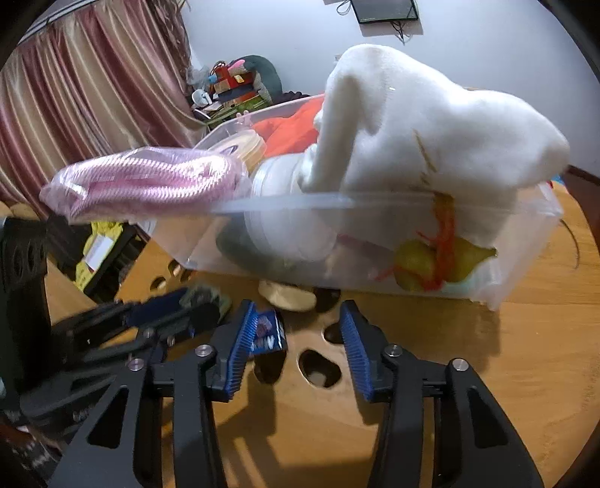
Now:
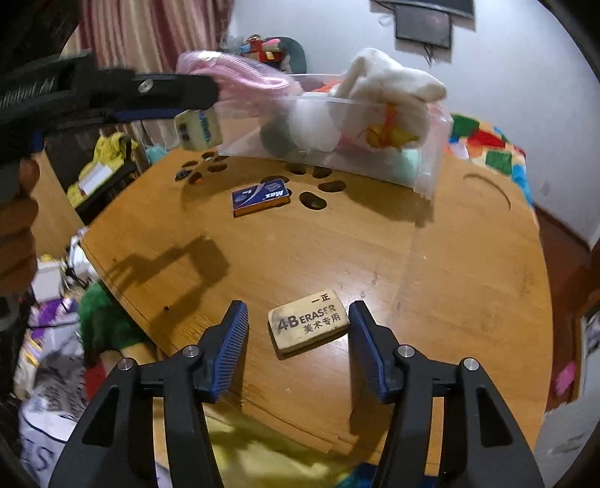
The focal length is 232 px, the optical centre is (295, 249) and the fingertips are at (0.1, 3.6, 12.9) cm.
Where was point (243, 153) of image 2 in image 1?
[210, 268]
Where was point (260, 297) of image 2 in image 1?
out of view
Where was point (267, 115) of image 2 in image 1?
[219, 217]
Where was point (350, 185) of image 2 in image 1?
[371, 315]
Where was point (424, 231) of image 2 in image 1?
[489, 377]
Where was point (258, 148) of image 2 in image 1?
[224, 262]
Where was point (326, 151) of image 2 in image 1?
[320, 259]
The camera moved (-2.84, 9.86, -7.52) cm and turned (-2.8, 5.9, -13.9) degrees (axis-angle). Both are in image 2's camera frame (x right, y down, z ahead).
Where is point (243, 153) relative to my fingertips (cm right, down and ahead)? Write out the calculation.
In image 1: (210, 268)
Lens distortion: too large to triangulate
Estimated depth: about 25.0 cm
Right of the camera: about -6.0 cm
Down from the camera: about -11.1 cm
Offset = (right, down, depth) - fingertips = (-6.0, -11.1, 25.0) - (0.1, 3.6, 12.9) = (-6.1, -14.7, 12.1) cm
Is that point where the fingertips would close? no
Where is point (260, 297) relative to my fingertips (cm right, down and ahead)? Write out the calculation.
In image 1: out of view, so can't triangulate
Estimated depth: about 13.9 cm
Right of the camera = (x - centre x) * depth / focal length = (260 - 295) * 13.9 / 232 = -2.1 cm
Down from the camera = (y - centre y) * depth / focal length = (297 - 249) * 13.9 / 232 = 2.9 cm
Offset = (right, down, depth) - fingertips = (-2.1, 2.9, 13.9) - (0.1, 3.6, 12.9) = (-2.2, -0.7, 1.0) cm
Is that point where the fingertips would close? maybe
